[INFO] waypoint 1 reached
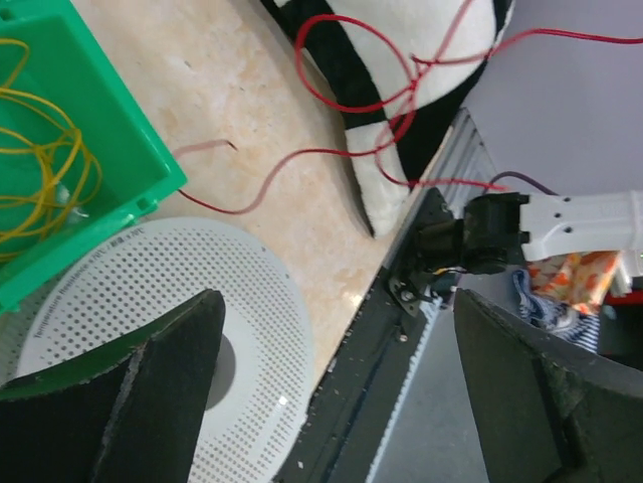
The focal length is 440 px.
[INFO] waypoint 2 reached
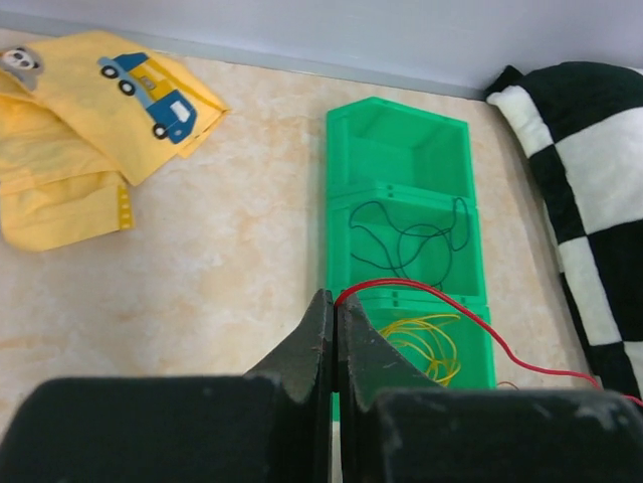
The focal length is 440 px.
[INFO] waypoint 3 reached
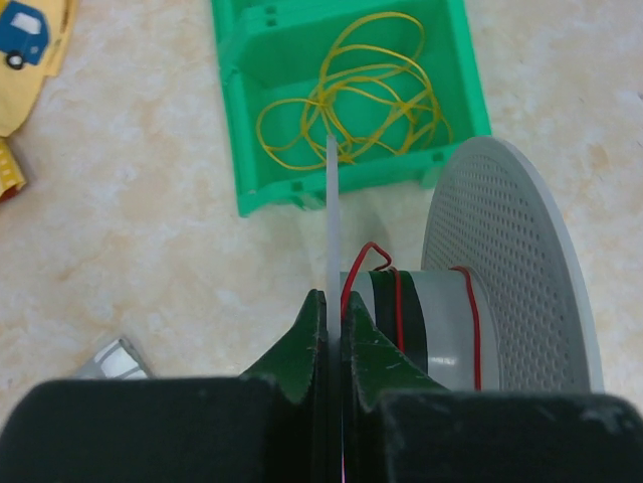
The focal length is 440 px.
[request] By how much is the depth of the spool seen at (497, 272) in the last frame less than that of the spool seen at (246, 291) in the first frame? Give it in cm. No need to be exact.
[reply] 16 cm
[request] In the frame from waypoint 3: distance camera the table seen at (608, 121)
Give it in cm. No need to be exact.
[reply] 32 cm
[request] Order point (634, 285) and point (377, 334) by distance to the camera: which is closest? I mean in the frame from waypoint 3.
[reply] Point (377, 334)
